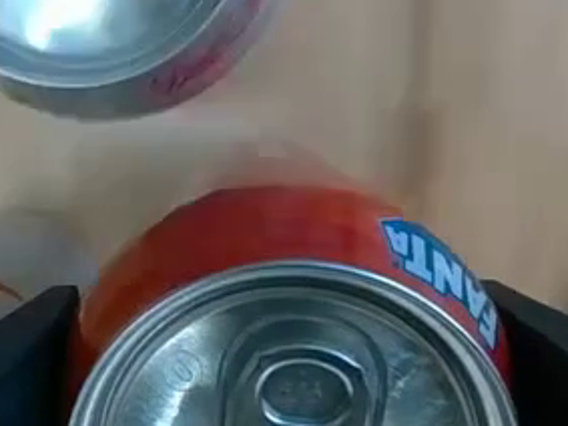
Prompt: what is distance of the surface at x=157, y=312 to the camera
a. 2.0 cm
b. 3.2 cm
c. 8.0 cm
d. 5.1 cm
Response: c. 8.0 cm

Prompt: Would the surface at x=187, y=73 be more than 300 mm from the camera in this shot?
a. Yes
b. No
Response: b. No

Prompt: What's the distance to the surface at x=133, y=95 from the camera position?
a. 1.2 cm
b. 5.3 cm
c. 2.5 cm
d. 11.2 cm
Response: d. 11.2 cm

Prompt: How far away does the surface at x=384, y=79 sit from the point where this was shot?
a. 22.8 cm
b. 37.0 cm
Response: a. 22.8 cm

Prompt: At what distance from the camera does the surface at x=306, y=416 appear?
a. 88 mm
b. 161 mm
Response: a. 88 mm

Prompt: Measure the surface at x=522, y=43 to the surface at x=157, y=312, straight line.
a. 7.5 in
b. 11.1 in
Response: a. 7.5 in

